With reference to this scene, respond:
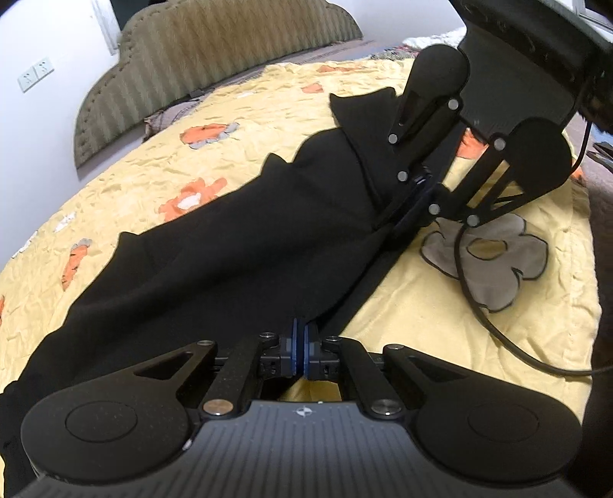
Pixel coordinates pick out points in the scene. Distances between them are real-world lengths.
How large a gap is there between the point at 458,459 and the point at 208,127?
0.626 m

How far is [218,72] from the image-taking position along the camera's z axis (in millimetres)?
1185

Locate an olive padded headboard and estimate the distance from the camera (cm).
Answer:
(199, 58), 107.4 cm

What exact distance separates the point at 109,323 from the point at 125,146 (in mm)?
1236

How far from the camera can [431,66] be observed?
0.476ft

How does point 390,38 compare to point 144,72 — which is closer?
point 144,72

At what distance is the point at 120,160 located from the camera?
0.601 metres

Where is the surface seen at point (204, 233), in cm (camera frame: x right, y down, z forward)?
(-8.1, -1.9, 22.5)

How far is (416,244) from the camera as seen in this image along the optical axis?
18.7cm

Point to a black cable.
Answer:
(477, 307)

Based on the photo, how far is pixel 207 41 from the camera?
1.048m

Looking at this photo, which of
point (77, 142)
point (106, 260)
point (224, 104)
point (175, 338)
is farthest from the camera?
point (77, 142)

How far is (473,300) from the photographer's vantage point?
14.9cm

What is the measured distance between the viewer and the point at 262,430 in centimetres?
5.2

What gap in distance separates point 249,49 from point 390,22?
1100 millimetres

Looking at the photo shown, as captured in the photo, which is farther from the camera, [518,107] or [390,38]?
[390,38]

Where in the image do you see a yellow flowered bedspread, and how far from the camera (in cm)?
(402, 326), 15.0 cm

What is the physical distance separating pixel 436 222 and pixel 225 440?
20.2 centimetres

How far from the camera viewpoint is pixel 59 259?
0.324m

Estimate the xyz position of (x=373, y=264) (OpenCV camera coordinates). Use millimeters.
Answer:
(46, 5, 180)
